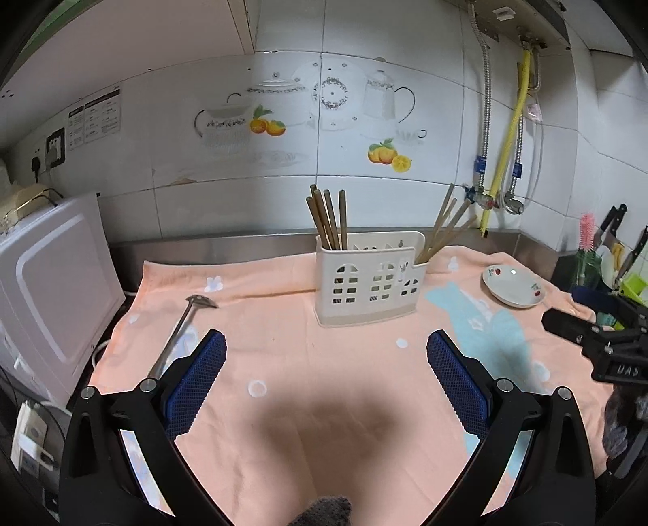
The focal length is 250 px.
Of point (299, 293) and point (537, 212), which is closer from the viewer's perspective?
point (299, 293)

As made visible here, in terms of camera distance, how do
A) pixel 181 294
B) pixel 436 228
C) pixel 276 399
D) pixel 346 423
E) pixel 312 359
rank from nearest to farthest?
1. pixel 346 423
2. pixel 276 399
3. pixel 312 359
4. pixel 436 228
5. pixel 181 294

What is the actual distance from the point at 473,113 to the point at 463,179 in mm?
171

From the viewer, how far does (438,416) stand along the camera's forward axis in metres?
0.26

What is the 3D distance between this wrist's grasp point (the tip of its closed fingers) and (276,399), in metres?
0.22

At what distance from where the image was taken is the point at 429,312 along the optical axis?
45.9 cm

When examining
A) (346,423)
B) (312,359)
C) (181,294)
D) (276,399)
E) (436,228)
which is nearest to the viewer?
(346,423)

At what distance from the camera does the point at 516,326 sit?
1.320 feet

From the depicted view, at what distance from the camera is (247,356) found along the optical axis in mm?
340

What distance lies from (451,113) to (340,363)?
0.55 m

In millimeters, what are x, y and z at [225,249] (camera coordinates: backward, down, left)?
(-463, -23, 198)

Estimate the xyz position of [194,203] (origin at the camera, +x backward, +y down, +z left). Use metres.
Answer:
(-0.432, -0.114, 0.258)

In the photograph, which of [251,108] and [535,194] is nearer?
[251,108]

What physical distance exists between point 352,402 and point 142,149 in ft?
1.85

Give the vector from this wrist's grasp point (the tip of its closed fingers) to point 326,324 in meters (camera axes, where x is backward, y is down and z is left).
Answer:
(-0.285, 0.072, -0.001)

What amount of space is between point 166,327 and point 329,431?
0.31 metres

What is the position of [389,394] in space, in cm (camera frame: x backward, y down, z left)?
(-29.5, 17.9, -8.5)

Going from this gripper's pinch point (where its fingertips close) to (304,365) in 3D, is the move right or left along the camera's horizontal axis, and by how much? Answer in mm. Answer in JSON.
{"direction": "left", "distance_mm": 31}

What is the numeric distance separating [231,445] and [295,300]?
300 millimetres

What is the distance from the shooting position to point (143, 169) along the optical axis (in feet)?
1.22

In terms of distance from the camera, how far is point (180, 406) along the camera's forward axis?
0.06 meters

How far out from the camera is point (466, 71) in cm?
38.6

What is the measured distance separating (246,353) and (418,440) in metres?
0.27

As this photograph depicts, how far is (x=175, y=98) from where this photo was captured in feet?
1.07

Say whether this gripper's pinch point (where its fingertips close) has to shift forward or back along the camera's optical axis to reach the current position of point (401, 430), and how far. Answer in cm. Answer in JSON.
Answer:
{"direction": "forward", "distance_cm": 11.3}

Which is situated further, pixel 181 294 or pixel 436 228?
pixel 181 294

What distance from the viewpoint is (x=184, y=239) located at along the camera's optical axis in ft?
1.44
